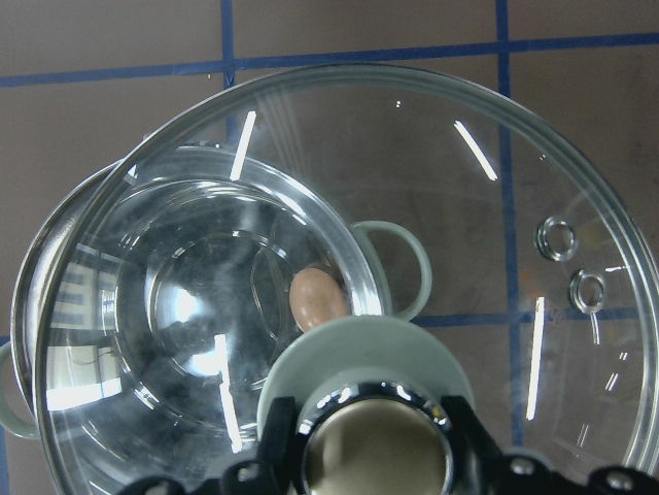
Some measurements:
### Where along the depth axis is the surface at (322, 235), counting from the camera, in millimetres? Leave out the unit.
274

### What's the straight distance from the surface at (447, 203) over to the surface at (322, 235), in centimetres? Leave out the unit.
17.4

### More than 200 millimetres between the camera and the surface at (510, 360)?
yes

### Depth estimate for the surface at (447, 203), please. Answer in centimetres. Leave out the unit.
41.0

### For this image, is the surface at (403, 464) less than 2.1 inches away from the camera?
no

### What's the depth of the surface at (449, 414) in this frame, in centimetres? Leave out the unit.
14.4

